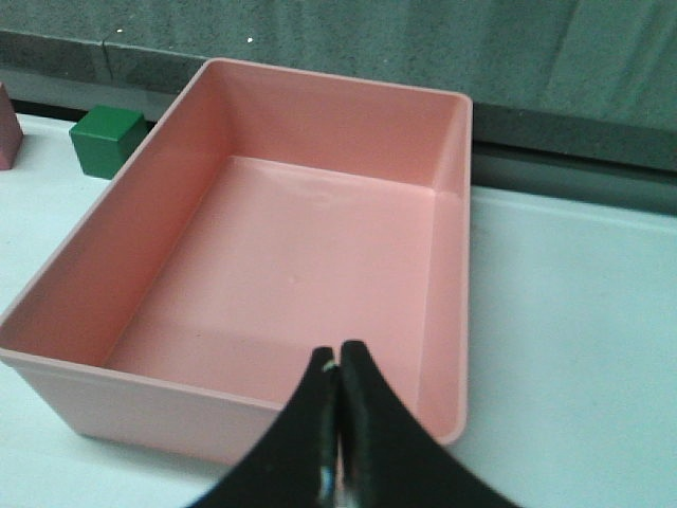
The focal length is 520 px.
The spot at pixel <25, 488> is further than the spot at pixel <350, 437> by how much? Roughly 21.9 cm farther from the camera.
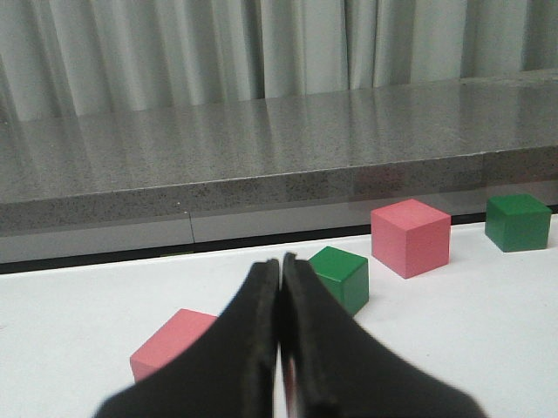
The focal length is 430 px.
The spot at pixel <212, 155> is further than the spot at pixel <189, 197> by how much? Roughly 10.4 cm farther from the camera.
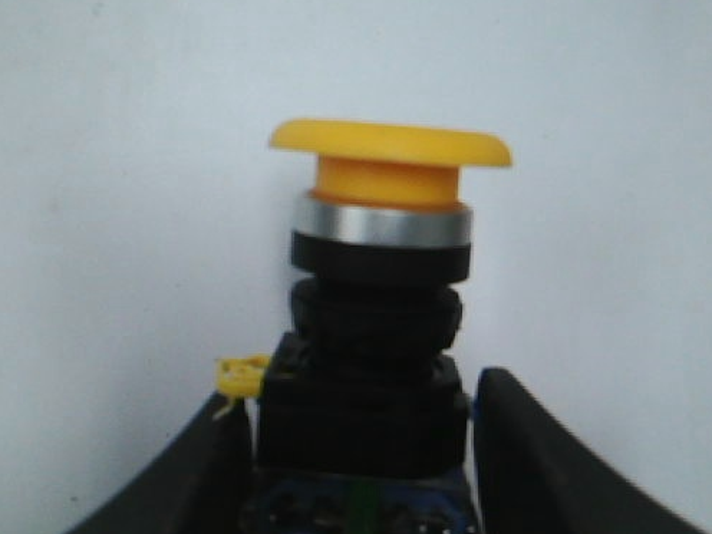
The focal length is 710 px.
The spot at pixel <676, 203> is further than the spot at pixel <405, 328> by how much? Roughly 8.4 cm farther from the camera.
